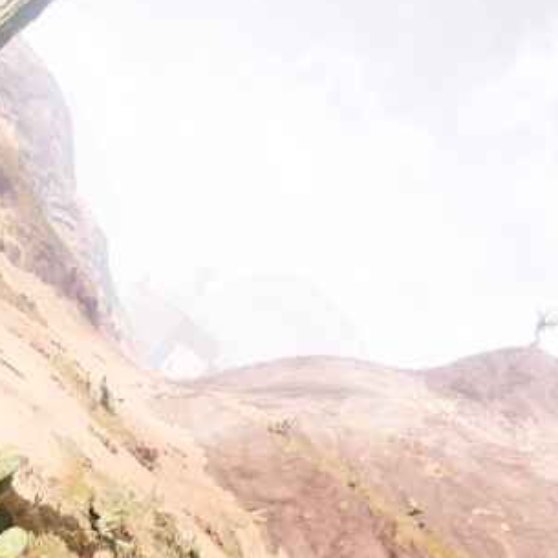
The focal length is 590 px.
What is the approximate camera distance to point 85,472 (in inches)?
297

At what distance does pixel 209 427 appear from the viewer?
831 inches

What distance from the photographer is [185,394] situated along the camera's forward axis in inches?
1022

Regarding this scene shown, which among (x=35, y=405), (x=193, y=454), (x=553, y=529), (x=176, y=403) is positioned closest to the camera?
(x=35, y=405)

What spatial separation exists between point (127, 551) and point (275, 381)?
36683mm

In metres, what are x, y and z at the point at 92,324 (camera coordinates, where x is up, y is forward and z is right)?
(-3.87, 50.29, -16.33)

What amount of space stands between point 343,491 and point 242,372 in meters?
31.3

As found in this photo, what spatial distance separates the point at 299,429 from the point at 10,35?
2147cm

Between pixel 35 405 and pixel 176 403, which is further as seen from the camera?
pixel 176 403

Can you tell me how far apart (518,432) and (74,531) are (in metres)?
38.7

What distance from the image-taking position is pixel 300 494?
16694mm

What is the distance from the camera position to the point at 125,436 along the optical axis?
42.2ft

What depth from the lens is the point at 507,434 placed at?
128 feet

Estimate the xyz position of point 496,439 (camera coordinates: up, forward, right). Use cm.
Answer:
(-614, 2792, 844)

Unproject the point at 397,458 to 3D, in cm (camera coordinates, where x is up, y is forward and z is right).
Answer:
(-590, 2314, 378)

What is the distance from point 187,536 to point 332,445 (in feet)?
44.9

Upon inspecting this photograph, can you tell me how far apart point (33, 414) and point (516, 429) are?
37478 millimetres

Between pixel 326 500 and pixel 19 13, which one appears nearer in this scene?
pixel 19 13

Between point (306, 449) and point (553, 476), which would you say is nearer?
point (306, 449)

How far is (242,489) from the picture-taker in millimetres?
16734

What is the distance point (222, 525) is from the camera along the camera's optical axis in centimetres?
1305

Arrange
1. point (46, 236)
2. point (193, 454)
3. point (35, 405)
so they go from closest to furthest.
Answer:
point (35, 405)
point (193, 454)
point (46, 236)

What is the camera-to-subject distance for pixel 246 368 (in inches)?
1939
